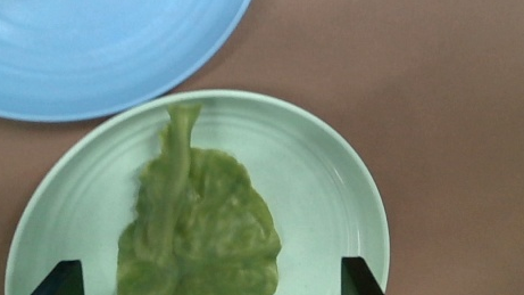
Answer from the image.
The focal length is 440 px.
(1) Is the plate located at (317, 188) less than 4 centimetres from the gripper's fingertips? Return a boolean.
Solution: False
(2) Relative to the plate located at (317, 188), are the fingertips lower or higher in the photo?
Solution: Lower
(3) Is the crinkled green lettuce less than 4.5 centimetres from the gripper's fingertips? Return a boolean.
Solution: False
